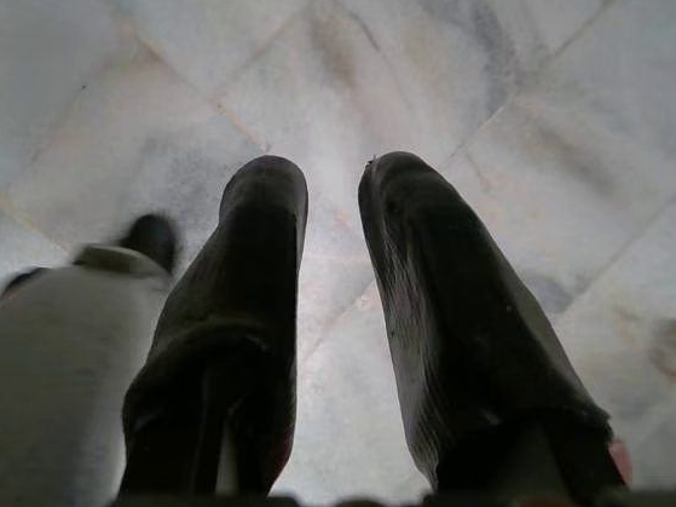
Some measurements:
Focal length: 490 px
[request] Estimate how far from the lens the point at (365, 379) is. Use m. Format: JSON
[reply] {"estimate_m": 0.730}
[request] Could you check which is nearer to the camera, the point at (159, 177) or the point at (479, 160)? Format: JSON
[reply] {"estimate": "point at (159, 177)"}
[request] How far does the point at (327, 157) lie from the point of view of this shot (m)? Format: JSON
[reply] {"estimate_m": 0.652}
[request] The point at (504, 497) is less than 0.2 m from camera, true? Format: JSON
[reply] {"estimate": true}
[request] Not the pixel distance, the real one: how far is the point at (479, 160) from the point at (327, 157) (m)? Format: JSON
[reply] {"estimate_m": 0.231}
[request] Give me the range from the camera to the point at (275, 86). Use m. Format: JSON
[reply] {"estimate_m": 0.617}
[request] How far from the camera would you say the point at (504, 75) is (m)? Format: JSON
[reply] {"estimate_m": 0.706}
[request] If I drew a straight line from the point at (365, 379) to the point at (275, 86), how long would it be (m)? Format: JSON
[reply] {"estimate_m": 0.430}
